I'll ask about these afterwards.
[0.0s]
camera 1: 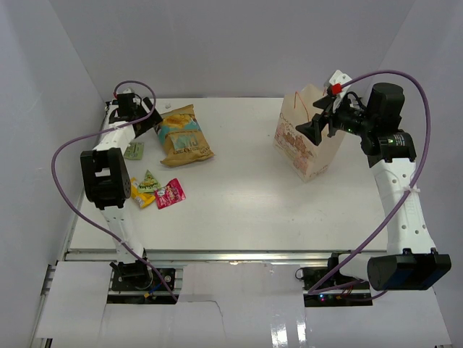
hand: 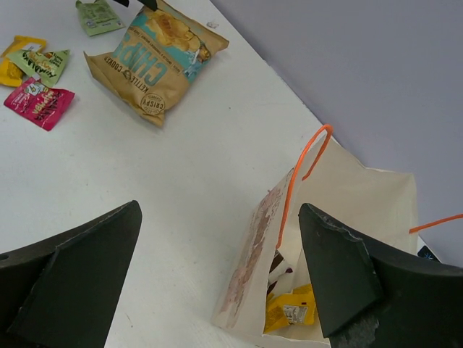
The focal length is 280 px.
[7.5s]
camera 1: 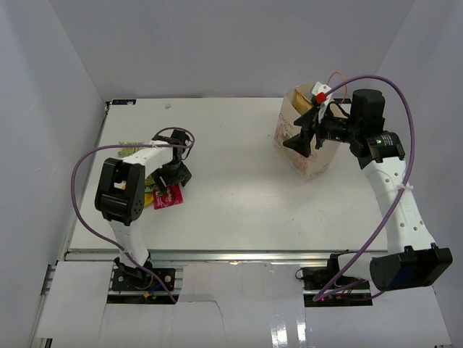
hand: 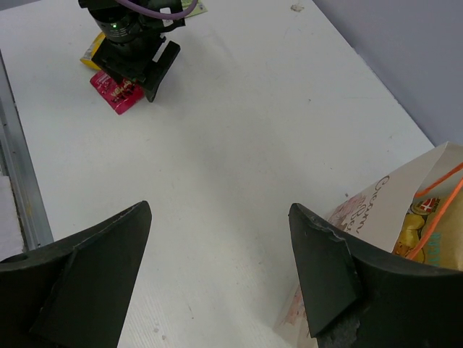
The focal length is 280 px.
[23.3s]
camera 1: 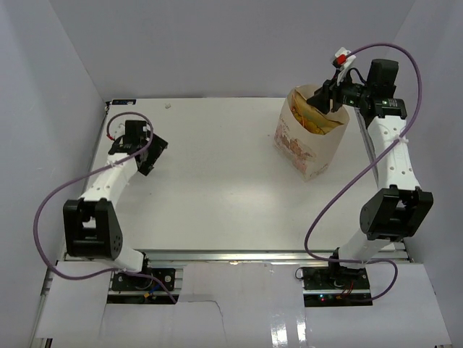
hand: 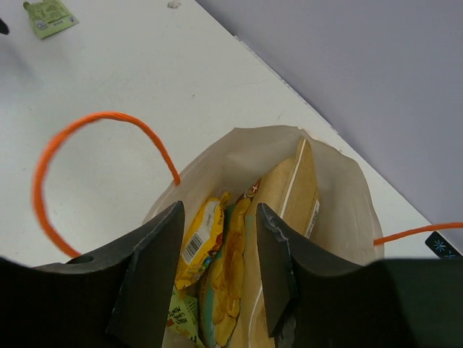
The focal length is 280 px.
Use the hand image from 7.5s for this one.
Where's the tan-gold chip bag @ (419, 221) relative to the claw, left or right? Hmm, right.
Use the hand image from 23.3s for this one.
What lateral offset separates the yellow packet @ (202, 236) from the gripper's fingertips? Roughly 2.6 cm left for the yellow packet @ (202, 236).
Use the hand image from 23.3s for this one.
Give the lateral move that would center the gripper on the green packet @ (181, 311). Best guess: 5.2 cm left.
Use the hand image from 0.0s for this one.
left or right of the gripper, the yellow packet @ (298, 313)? Right, as far as I can tell.
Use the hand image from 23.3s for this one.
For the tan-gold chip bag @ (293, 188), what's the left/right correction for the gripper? 5.7 cm right, more or less.
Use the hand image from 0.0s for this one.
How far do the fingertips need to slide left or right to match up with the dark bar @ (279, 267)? 8.5 cm right.
